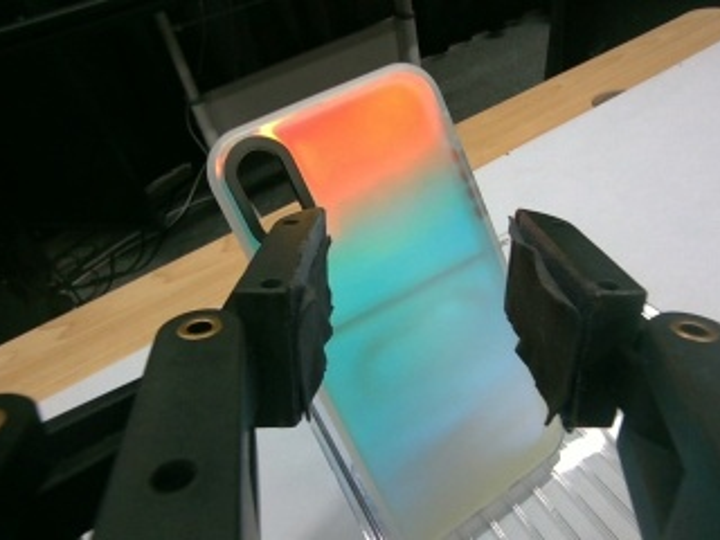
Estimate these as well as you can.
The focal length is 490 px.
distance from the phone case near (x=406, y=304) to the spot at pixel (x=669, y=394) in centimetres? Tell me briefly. roughly 9.4 cm
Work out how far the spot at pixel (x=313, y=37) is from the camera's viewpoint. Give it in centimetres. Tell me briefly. That's 179.5 cm.
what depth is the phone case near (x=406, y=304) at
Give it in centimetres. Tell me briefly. Around 15.3 cm.
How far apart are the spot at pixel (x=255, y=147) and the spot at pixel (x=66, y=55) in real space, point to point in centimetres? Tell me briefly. My estimate is 144.9 cm.
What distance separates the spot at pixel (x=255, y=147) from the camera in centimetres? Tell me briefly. It's about 13.7 cm away.
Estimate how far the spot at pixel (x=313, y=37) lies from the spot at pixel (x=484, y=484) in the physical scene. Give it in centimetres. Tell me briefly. Looks like 188.3 cm.
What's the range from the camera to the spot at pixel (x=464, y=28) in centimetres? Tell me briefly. Maybe 223.4 cm.
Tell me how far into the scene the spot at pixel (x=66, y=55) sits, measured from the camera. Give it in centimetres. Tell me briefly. Roughly 128.4 cm from the viewpoint.
